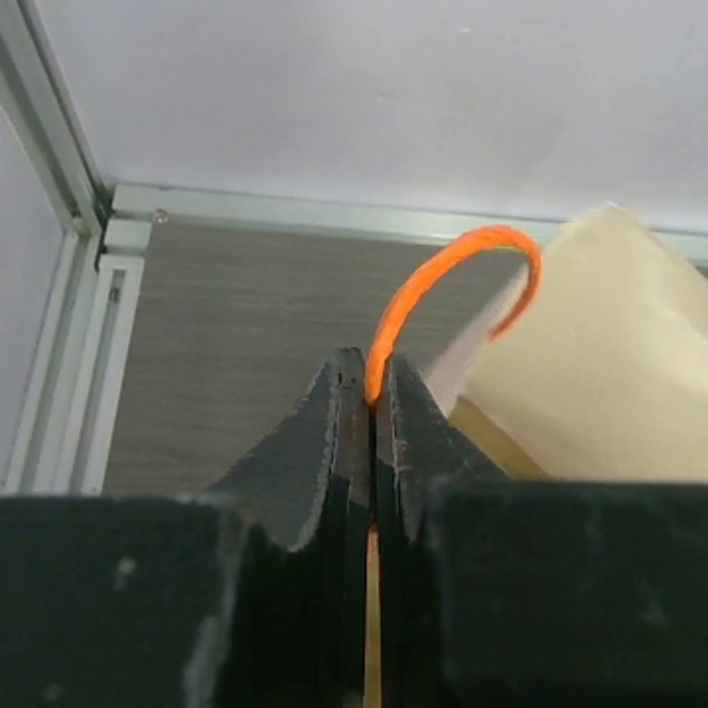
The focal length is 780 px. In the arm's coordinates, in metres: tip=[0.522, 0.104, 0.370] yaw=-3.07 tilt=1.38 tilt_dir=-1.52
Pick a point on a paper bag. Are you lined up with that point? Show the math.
Paper bag: at (632, 377)
Spot straight below the gripper: (320, 592)
Error right in the image ≈ 0.100 m
Error up in the image ≈ 0.041 m
Image right, in the arm's axes = (cos(yaw), sin(yaw)) = (cos(-3.07), sin(-3.07)) = (-0.997, -0.072)
Image up, in the arm's axes = (-sin(yaw), cos(yaw)) = (0.072, -0.997)
Move = error right · image right + error up · image up = 0.100 · (-0.997, -0.072) + 0.041 · (0.072, -0.997) = (-0.097, -0.048) m
Target = tip + move = (0.522, 0.104) + (-0.097, -0.048) = (0.425, 0.056) m
Length of the move = √((-0.097)² + (-0.048)²) = 0.108 m
Lined up (within 0.02 m)? 0.108 ≥ 0.02, so no
